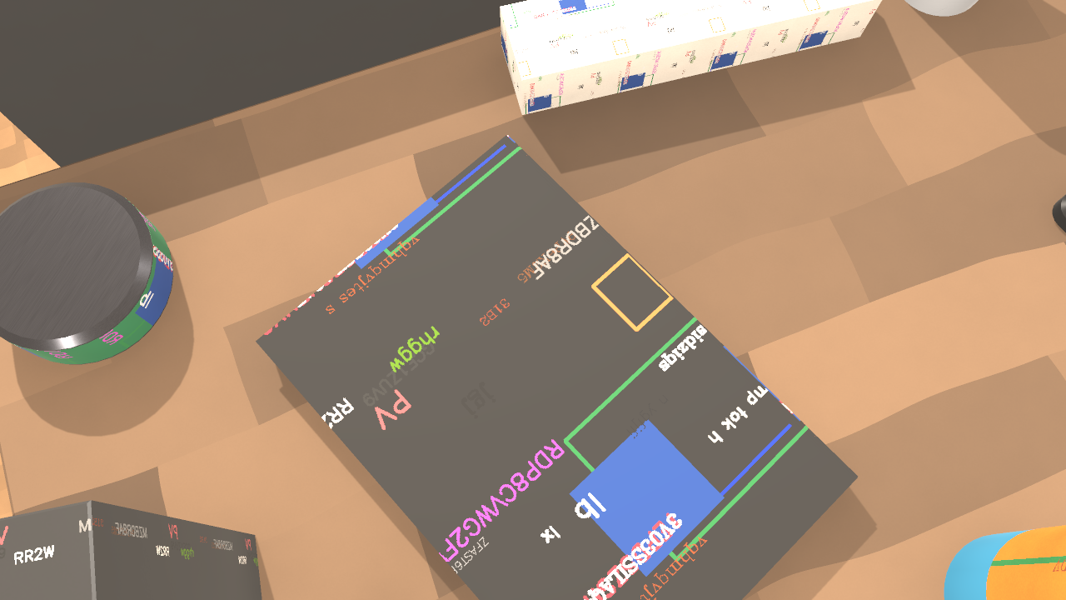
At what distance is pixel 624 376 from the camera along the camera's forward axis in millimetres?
425

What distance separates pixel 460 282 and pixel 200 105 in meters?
0.36

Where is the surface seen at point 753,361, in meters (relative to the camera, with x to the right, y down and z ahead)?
(0.109, 0.030, 0.447)

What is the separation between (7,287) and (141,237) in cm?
6.4

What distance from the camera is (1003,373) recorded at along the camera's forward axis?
0.45 meters

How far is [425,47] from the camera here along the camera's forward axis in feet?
2.37

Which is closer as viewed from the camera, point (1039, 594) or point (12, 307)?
point (1039, 594)

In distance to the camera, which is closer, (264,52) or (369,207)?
(369,207)

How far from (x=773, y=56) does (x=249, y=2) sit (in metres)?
0.35

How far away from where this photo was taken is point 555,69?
0.46m

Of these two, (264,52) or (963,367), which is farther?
(264,52)

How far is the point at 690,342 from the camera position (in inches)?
16.94

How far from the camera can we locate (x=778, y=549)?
401 mm

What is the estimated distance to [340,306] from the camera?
1.426 feet

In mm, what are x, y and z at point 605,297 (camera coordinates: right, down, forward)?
(35, -1, 437)

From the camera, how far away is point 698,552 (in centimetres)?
40.1

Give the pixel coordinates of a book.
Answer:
(552, 403)

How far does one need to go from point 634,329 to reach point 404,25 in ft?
1.21
